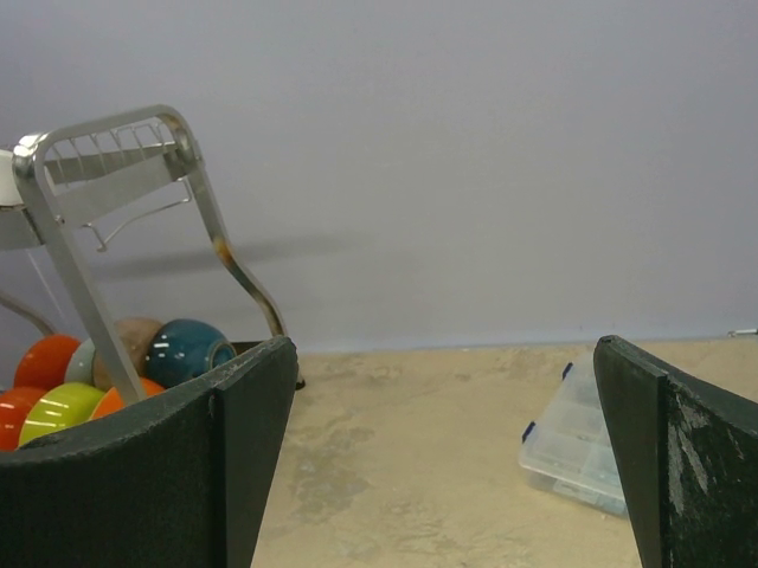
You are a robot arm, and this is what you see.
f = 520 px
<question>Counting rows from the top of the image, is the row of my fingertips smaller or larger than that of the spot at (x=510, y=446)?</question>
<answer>smaller</answer>
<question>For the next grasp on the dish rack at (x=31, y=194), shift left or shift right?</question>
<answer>left</answer>
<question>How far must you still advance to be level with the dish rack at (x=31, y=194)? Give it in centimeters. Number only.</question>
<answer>20.7</answer>
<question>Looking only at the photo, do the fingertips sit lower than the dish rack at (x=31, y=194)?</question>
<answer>yes</answer>
